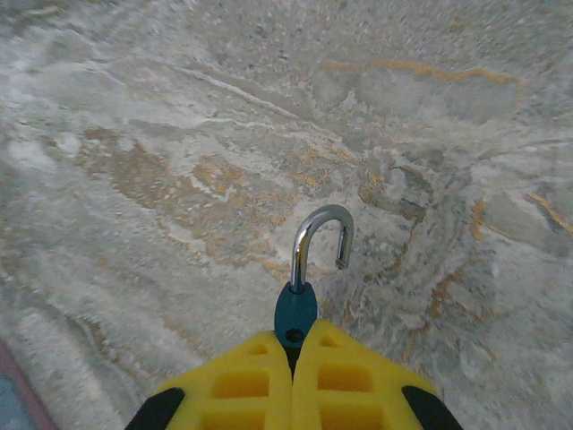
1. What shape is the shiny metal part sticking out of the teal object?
A hook, like an upside-down J
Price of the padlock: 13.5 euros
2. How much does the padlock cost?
The padlock costs 13.5 euros.
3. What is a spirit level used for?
A spirit level is used to check whether a surface is perfectly horizontal or vertical.
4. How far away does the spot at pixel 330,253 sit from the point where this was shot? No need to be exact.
Estimated at 139 mm.
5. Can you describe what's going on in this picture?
A yellow gripper is holding a small teal padlock by its body, with the metal shackle pointing away from the jaws. Below it is a grey, marble-patterned surface with white and tan streaks. A bit of something with a reddish edge and a bluish inside shows in the bottom left corner.
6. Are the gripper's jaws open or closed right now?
The jaws are closed around the body of the padlock.
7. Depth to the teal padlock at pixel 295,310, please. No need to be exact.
It's roughly 92 mm from the lens.
